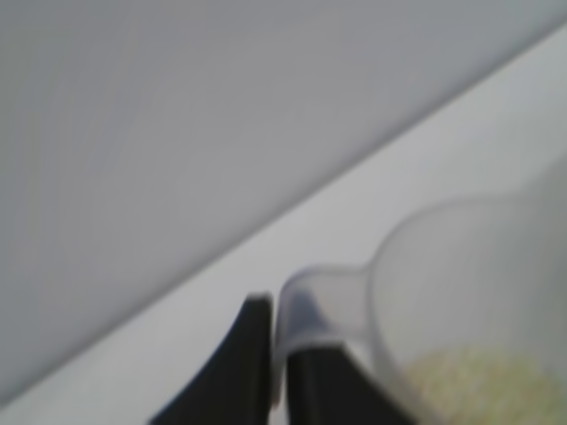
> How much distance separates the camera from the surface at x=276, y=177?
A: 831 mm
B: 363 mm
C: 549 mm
B
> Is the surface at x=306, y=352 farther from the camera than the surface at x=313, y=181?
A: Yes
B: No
B
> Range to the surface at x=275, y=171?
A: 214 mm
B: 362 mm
B
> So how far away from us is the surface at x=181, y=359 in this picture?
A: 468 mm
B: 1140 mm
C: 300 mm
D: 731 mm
C
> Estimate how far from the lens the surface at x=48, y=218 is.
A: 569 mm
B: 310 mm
B
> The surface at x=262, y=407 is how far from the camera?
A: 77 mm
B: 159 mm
A
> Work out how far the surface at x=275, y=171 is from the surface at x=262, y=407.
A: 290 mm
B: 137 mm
A
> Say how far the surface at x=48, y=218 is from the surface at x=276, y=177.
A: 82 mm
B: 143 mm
B
